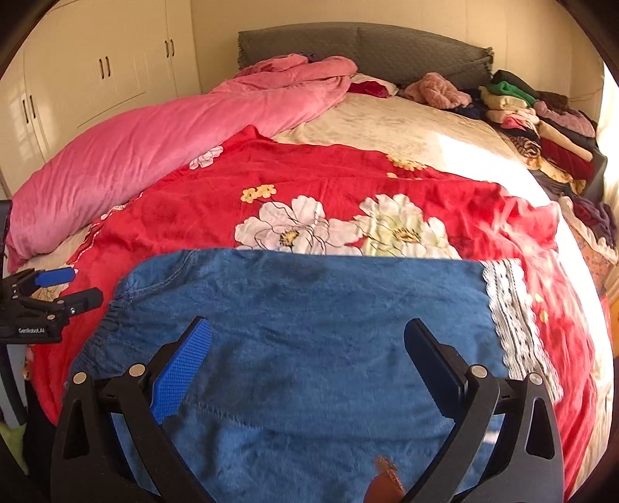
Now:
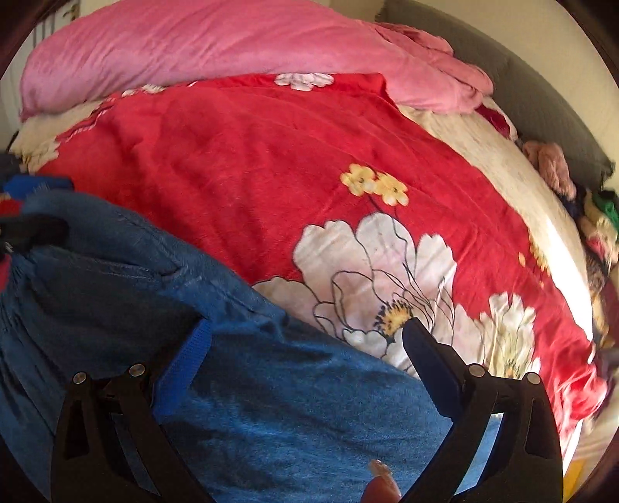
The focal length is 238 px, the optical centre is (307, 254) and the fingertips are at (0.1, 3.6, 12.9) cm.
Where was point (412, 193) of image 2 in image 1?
[278, 185]
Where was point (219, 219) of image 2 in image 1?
[198, 243]
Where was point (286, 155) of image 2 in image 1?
[214, 204]
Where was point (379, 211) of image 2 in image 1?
[264, 202]
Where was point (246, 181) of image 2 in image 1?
[202, 223]
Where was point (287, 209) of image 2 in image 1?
[225, 224]
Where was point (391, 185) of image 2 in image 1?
[265, 189]
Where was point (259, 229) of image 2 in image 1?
[216, 237]
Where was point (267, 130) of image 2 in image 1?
[200, 197]
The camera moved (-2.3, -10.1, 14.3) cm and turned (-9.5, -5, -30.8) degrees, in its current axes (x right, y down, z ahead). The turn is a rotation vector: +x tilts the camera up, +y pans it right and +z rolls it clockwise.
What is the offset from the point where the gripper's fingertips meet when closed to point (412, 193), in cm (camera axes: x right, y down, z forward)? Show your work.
Same point in image 1: (278, 185)
Lens distortion: too large to triangulate
Estimated depth ~ 15.9 cm
Right of the camera ~ 7.8 cm
Down from the camera ~ -4.5 cm
From the fingertips = (right, down, depth) - fingertips = (7.8, -4.5, 15.9) - (0.1, 3.6, 12.9) = (7.7, -8.1, 3.0) cm
Between the fingers? no
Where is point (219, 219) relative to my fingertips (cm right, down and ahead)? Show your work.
Same point in image 1: (198, 243)
Lens distortion: too large to triangulate
Estimated depth ~ 13.8 cm
Right of the camera ~ -5.4 cm
Down from the camera ~ -2.1 cm
From the fingertips = (right, down, depth) - fingertips = (-5.4, -2.1, 13.8) - (0.1, 3.6, 12.9) = (-5.5, -5.7, 0.9) cm
Between the fingers? no
